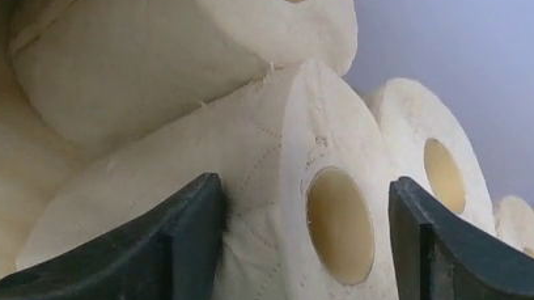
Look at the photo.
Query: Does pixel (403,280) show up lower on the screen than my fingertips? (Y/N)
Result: Y
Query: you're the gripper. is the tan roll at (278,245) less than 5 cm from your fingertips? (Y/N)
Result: Y
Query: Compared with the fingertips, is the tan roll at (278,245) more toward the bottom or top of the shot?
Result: bottom
